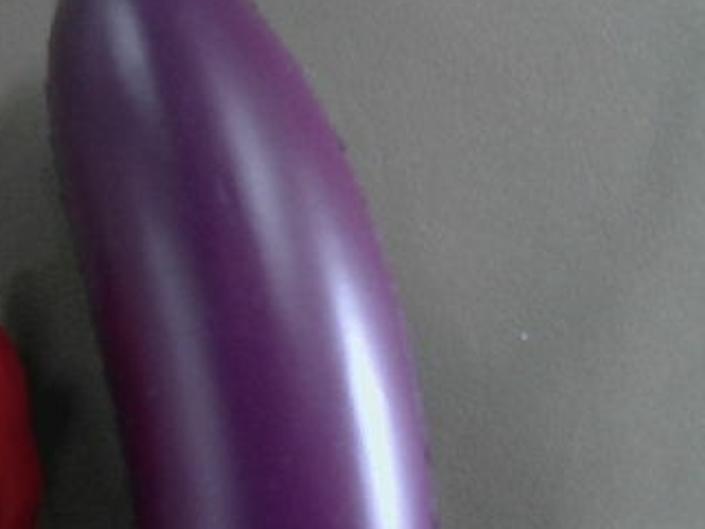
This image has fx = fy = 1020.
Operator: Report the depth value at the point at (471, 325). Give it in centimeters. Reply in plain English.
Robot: From the lens, the point at (471, 325) is about 17.2 centimetres away.
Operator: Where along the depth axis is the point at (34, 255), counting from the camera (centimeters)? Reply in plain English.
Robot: From the viewpoint of this photo, the point at (34, 255) is 16.4 centimetres away.
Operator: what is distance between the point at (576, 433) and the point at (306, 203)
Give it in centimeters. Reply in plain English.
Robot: Straight-line distance, the point at (576, 433) to the point at (306, 203): 7.1 centimetres.
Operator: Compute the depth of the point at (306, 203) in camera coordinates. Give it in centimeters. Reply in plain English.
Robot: By my estimate, the point at (306, 203) is 12.9 centimetres from the camera.
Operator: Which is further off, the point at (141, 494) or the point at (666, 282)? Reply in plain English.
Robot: Of the point at (141, 494) and the point at (666, 282), the one sitting further away is the point at (666, 282).
